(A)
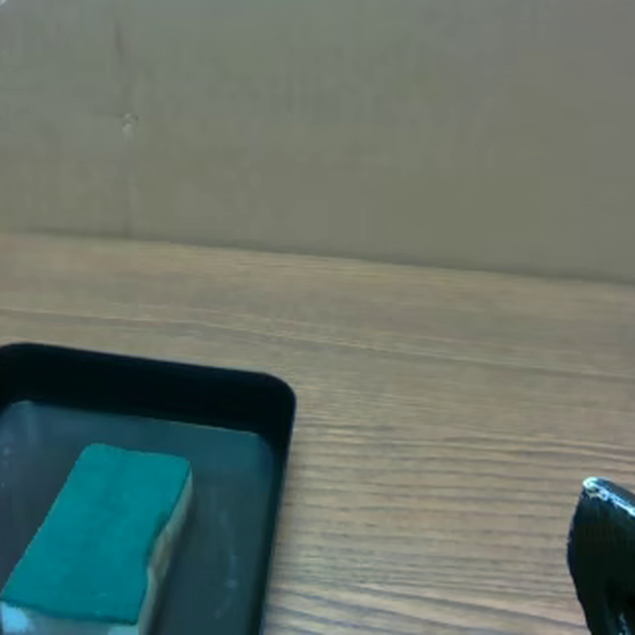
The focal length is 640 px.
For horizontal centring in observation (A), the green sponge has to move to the right.
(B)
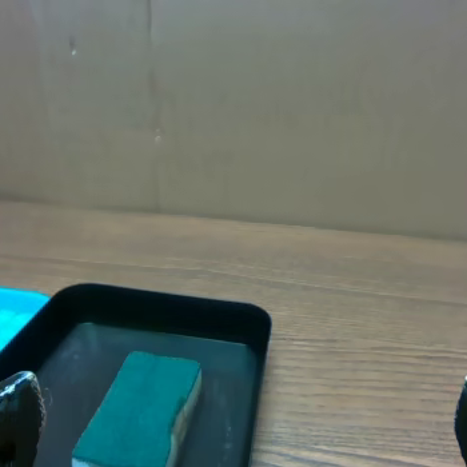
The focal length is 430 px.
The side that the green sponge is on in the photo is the left.
